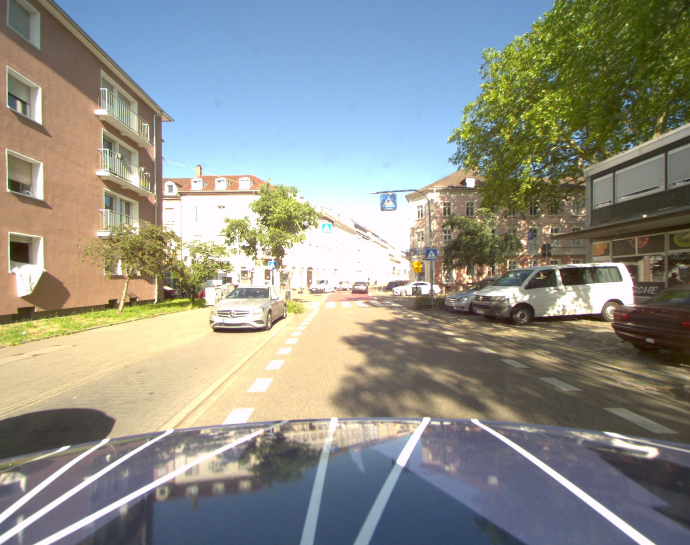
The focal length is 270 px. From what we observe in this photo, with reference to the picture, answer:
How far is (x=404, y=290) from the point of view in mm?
27242

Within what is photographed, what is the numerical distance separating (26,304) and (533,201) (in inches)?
1488

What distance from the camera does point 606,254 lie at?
47.2 ft

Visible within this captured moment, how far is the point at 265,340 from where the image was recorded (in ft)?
24.9

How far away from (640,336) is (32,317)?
57.2 ft

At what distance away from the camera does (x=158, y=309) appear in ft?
45.4

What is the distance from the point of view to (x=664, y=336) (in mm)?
4865

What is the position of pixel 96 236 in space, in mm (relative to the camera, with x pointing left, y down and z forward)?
(11441, -1661, 12143)

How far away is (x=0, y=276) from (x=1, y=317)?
4.46ft

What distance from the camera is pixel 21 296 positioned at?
895 cm

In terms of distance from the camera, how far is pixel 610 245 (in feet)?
46.7

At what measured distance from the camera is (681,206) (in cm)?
1142

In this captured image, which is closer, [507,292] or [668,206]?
[507,292]

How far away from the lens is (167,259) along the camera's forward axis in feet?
38.2

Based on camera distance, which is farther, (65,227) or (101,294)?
(101,294)

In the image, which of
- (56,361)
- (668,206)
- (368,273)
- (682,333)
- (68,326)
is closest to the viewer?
(682,333)

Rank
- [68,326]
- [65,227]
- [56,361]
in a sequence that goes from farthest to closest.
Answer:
[65,227]
[68,326]
[56,361]

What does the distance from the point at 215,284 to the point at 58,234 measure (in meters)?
17.5

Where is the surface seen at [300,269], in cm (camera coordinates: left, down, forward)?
(637, -34, 3836)

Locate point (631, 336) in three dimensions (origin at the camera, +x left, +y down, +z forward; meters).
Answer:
(-5.43, 1.22, 5.38)

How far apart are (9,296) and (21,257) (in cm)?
443

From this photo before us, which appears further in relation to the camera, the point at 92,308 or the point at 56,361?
the point at 92,308

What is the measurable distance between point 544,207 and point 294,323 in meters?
29.9
